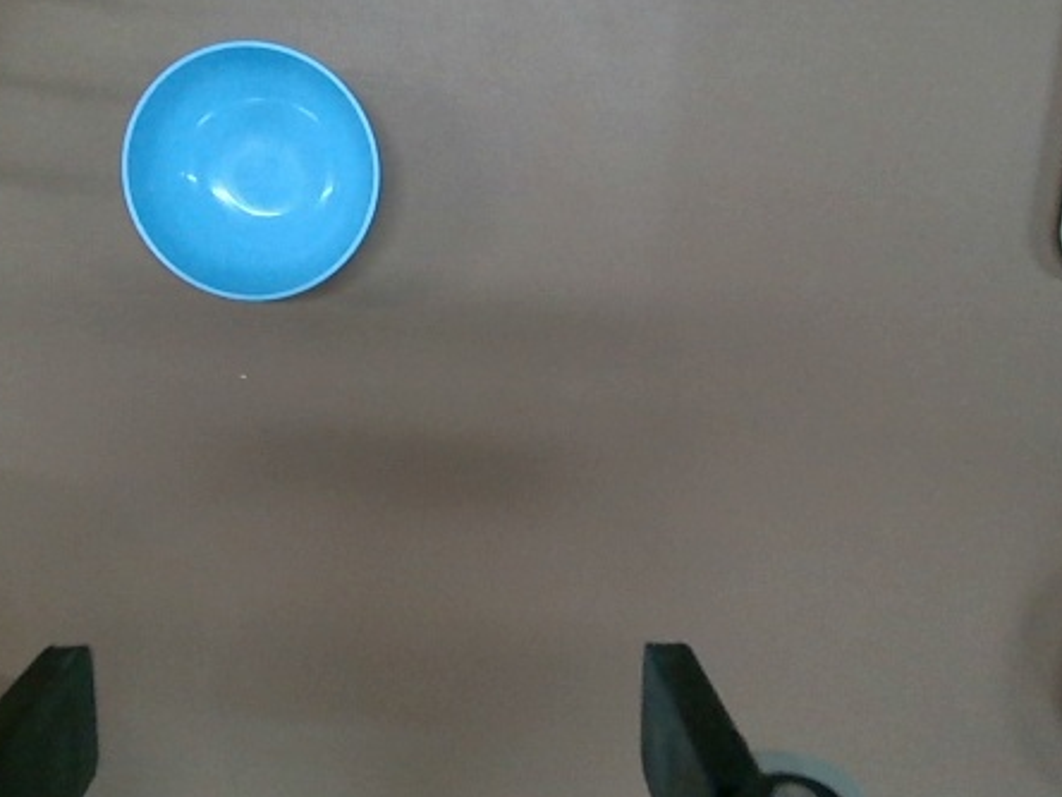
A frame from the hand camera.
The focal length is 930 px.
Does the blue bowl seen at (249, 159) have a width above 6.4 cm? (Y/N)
Y
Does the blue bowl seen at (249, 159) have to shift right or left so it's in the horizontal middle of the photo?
Right
